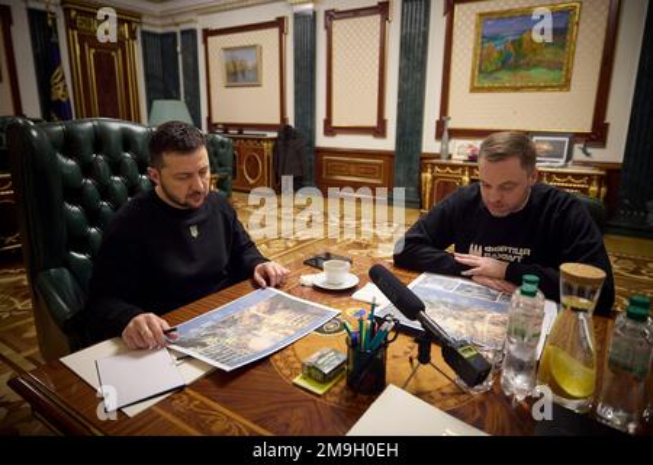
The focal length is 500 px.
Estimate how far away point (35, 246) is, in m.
1.329
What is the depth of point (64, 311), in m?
1.238
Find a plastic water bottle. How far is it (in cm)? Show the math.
Location: (523, 339)
Edges: (515, 398), (531, 275)
Size in the image = √((531 − 515)² + (398 − 275)²) = 124 px
Physical size ≈ 21.0 cm
Distance = focal length × physical size ÷ size in the image = 500 × 21.0 ÷ 124 = 84.7 cm
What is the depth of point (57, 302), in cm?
125.7
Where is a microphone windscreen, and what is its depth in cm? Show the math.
Location: (396, 292)
Edges: (372, 268), (418, 314)
Size in the image = √((418 − 372)² + (314 − 268)²) = 65 px
Physical size ≈ 12.6 cm
Distance = focal length × physical size ÷ size in the image = 500 × 12.6 ÷ 65 = 96.9 cm
